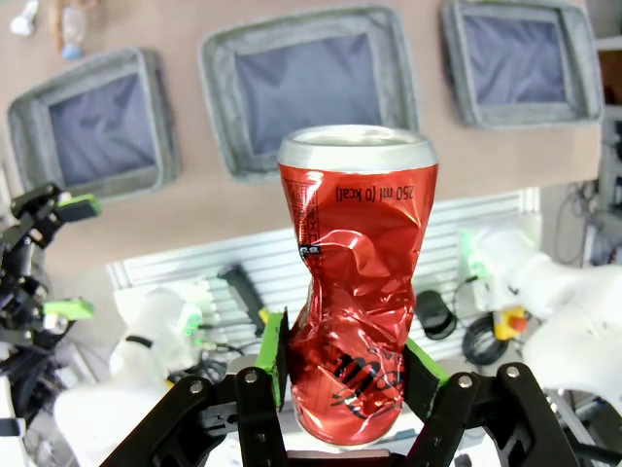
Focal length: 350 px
> How much distance separates the camera from pixel [544, 324]?
0.505 m
> Check whether the dented red can located at [357, 282] lies at a greater depth than pixel [606, 305].
No
> I need to know: is pixel [269, 164] over 0.9 m from the camera?
No
> Pixel [379, 300] or pixel [35, 126], farther from camera?
Pixel [35, 126]
> Compute the norm of the vector from the dented red can located at [357, 282] to pixel [544, 324].
0.570 m
